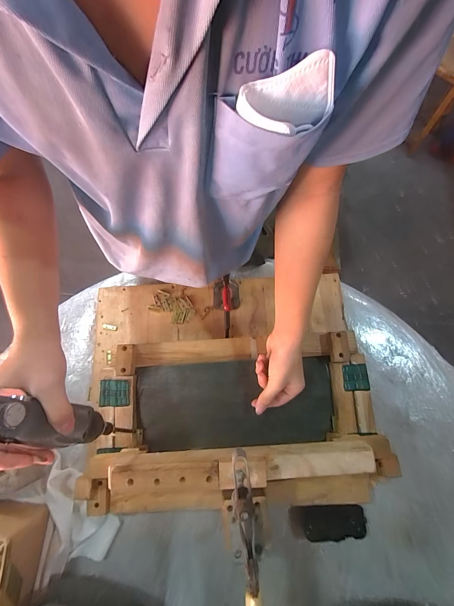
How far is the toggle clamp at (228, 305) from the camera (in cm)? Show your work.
Endpoints: (225, 275), (228, 338)
Actual size: about 12.8 cm
Apparent size = sqrt((228 - 225)^2 + (338 - 275)^2) = 63 px
Focal length: about 270 px
Distance = focal length * actual size / apparent size = 270 * 12.8 / 63 = 54.9 cm
